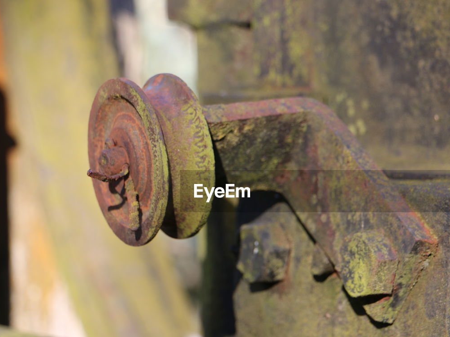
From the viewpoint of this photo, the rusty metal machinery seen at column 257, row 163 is 0.592 meters away.
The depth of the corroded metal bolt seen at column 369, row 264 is 0.539 meters.
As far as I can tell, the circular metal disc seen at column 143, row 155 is 0.533 meters from the camera.
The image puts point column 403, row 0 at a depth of 0.625 meters.
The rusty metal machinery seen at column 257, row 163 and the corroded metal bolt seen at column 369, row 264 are 0.102 meters apart.
